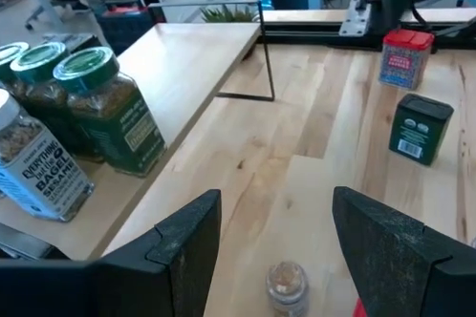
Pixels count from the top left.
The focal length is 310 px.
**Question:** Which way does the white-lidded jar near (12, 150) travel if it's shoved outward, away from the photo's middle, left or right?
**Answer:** Left

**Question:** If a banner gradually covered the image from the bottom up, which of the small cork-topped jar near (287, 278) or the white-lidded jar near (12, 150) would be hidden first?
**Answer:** The small cork-topped jar

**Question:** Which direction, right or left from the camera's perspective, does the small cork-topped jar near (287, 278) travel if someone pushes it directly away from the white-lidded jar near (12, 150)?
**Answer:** Right

